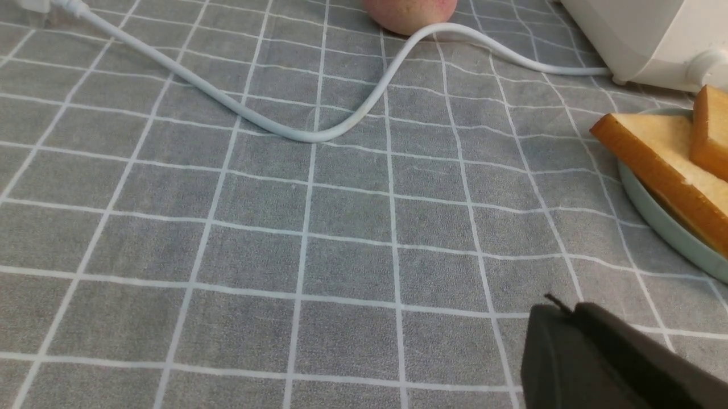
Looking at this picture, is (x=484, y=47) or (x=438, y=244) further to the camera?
(x=484, y=47)

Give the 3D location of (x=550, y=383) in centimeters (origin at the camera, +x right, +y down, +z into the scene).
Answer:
(3.4, 3.2, 9.5)

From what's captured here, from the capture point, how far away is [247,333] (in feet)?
0.69

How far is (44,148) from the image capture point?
0.25 meters

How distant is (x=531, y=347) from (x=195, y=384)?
0.13m

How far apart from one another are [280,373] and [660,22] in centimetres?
38.7

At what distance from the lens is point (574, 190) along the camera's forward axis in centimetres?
33.8

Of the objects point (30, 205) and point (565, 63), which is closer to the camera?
point (30, 205)

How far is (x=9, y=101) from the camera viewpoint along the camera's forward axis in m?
0.27

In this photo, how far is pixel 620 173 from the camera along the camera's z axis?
341 mm

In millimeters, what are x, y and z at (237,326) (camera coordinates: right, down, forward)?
(-54, 48, 212)

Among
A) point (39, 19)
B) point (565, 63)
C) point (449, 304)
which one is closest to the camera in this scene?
point (449, 304)

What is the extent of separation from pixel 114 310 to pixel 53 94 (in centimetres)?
14.6

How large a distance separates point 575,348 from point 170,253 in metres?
0.18

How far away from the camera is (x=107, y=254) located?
0.22 metres

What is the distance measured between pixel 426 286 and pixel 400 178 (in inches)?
3.08

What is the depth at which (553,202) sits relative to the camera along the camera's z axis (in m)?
0.33

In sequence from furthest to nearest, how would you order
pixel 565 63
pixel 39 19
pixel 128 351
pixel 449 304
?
pixel 565 63 > pixel 39 19 > pixel 449 304 > pixel 128 351

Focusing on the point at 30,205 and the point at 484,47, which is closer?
the point at 30,205

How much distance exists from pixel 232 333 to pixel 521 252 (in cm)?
16.7

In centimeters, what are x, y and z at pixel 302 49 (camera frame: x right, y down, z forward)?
(-4.9, -12.1, 38.3)

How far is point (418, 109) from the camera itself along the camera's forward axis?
1.211 ft

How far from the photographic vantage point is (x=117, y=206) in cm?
23.9
